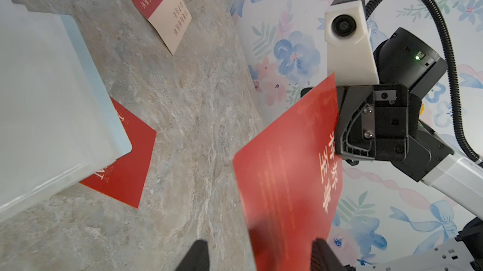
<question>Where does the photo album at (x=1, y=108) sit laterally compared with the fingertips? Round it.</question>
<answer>19 centimeters left</answer>
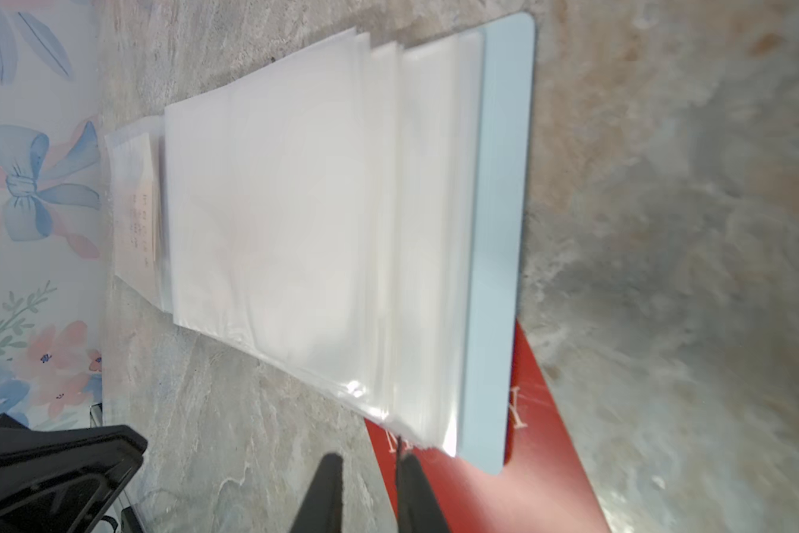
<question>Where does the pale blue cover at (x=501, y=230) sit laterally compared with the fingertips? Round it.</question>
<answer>4 centimeters right</answer>
